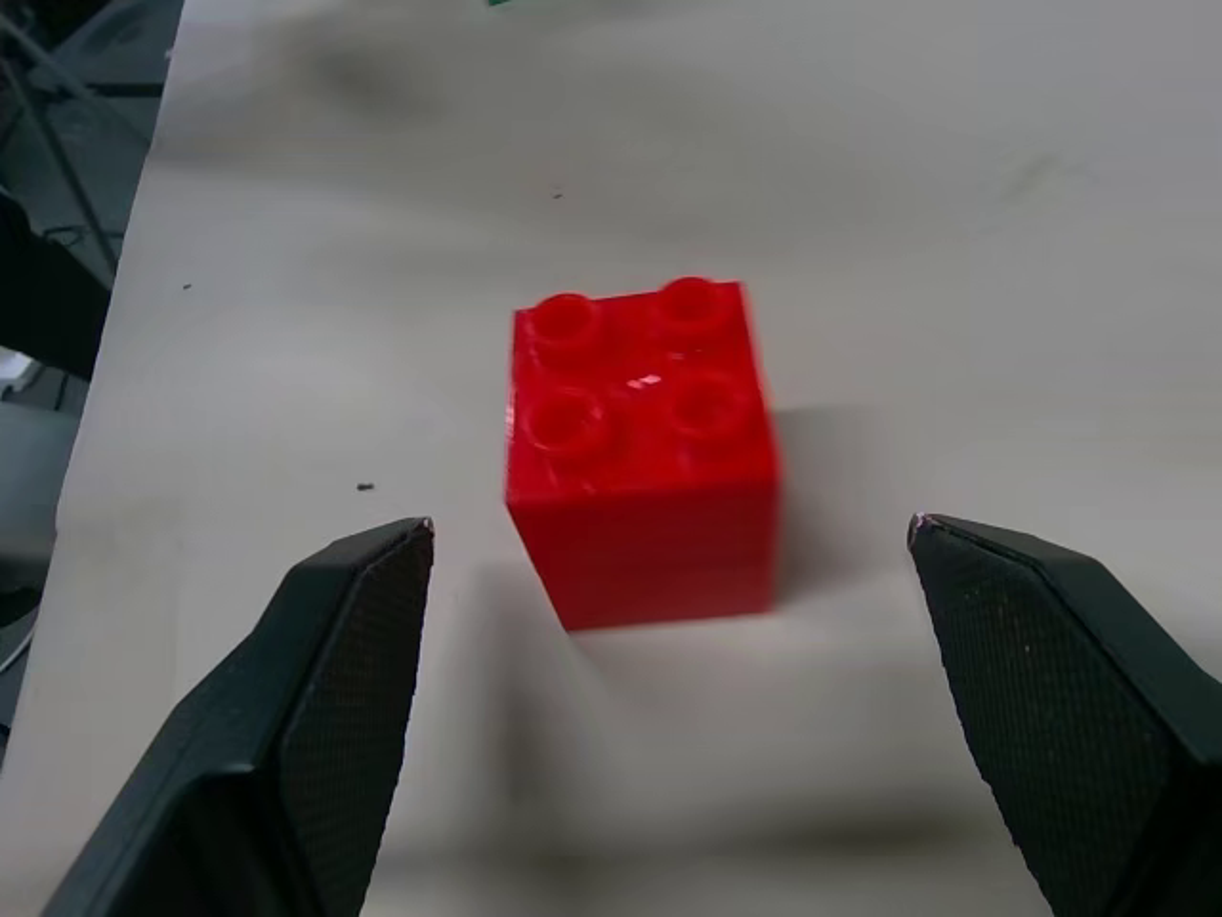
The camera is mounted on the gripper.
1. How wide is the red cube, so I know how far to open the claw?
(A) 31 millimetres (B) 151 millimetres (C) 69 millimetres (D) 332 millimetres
A
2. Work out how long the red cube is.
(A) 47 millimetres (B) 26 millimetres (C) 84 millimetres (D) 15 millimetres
A
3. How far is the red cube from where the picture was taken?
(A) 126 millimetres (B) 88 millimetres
B
